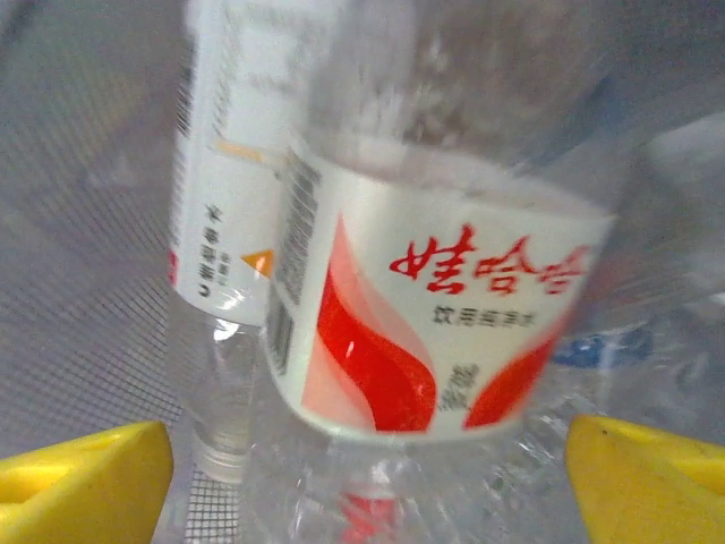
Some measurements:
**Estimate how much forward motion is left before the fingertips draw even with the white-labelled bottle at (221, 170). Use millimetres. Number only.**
50

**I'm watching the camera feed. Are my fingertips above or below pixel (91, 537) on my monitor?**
above

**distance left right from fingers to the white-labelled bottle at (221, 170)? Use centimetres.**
3.9 left

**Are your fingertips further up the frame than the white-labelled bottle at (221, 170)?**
no

